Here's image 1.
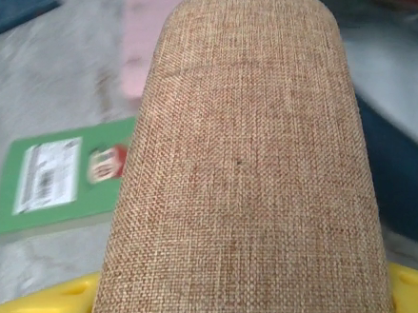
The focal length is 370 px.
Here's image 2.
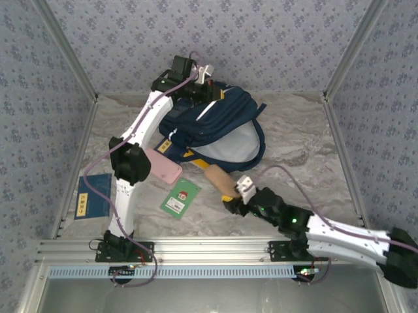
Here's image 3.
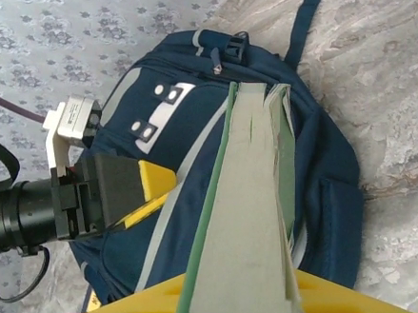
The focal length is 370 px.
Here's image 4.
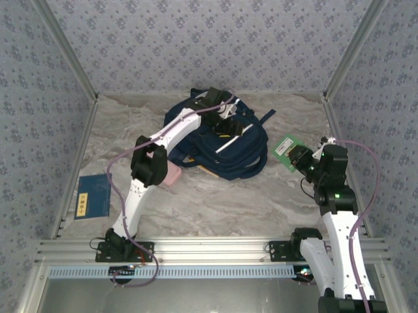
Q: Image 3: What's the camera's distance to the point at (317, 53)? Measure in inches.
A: 16
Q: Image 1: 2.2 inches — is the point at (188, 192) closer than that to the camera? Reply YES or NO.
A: NO
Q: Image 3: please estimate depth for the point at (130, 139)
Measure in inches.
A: 19
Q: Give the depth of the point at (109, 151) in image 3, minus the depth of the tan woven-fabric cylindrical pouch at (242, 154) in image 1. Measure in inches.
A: 17
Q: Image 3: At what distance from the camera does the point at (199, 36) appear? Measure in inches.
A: 18
